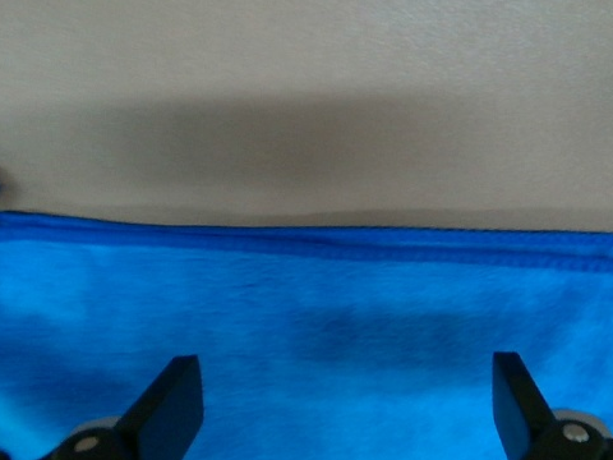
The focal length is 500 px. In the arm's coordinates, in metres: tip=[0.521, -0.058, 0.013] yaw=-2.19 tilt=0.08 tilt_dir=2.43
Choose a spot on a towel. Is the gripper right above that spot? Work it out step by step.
Towel: pixel (344, 341)
Spot straight below the gripper: (350, 335)
Gap right in the picture: about -0.002 m
Gap up in the picture: about -0.003 m
Picture right, in the arm's axes = (cos(yaw), sin(yaw)) = (cos(-2.19), sin(-2.19)) = (-0.580, -0.814)
Picture up, in the arm's axes = (-sin(yaw), cos(yaw)) = (0.814, -0.580)
Move = gap right * picture right + gap up * picture up = -0.002 * (-0.580, -0.814) + (-0.003) * (0.814, -0.580) = (-0.001, 0.003) m
Goal = tip + move = (0.521, -0.058) + (-0.001, 0.003) = (0.520, -0.055) m
Length of the move = sqrt((-0.001)^2 + 0.003^2) = 0.003 m
Lined up (within 0.02 m)? 0.003 < 0.02, so yes
